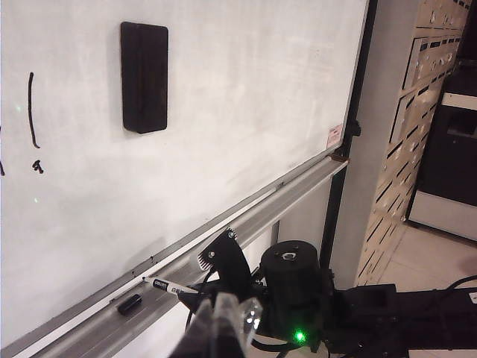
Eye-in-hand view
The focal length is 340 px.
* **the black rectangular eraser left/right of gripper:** left
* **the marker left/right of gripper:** left
